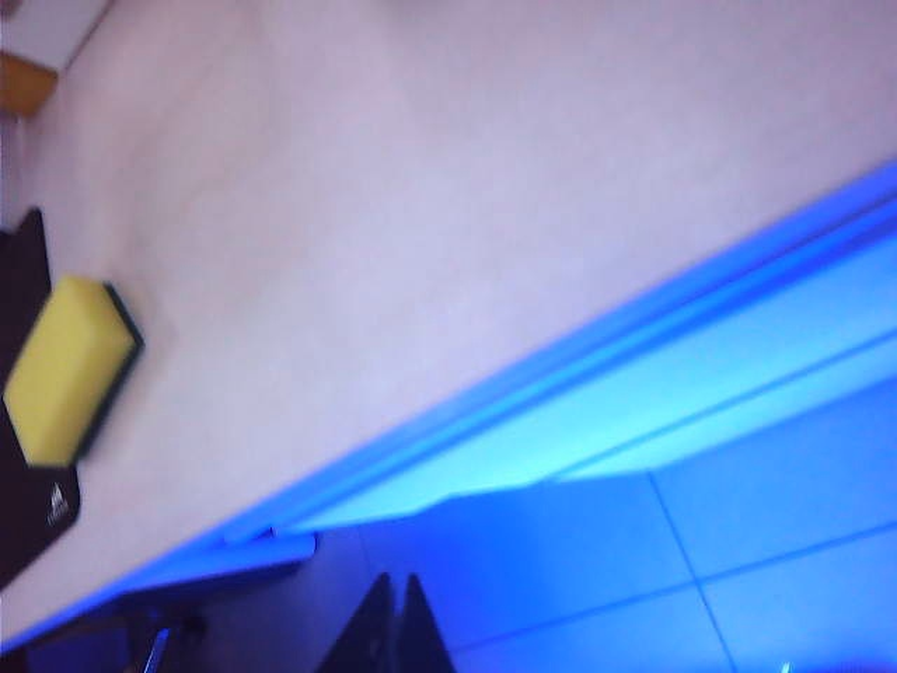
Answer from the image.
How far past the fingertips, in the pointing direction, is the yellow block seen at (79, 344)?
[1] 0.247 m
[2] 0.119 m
[1]

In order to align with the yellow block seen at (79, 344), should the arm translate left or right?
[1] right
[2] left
[2]

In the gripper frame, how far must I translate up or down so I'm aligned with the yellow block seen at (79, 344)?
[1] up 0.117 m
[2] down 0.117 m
[2]

